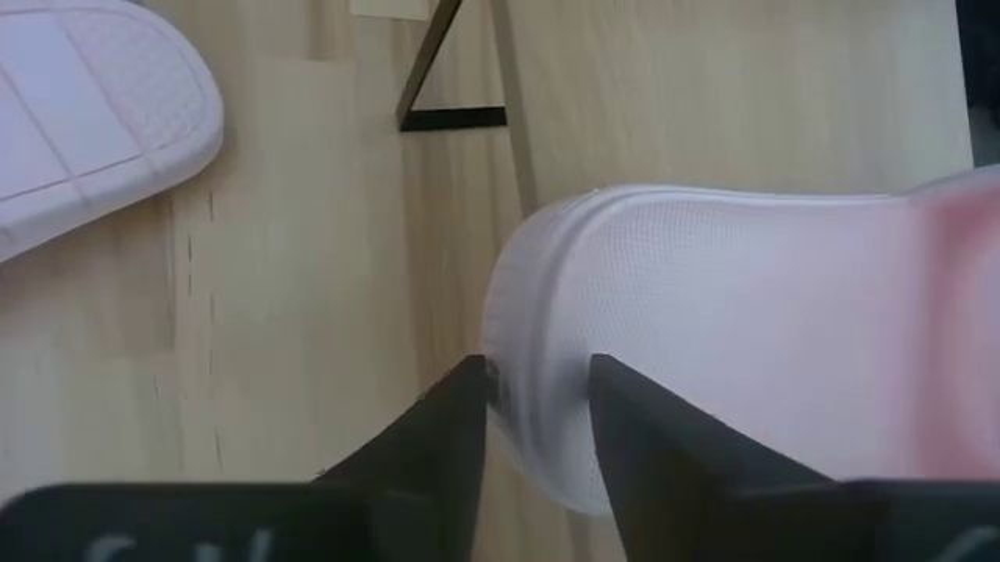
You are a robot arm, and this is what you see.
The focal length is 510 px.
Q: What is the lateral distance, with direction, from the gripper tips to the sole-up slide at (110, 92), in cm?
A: My estimate is 16.2 centimetres to the left.
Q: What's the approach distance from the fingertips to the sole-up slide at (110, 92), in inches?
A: The sole-up slide at (110, 92): 4.5 inches.
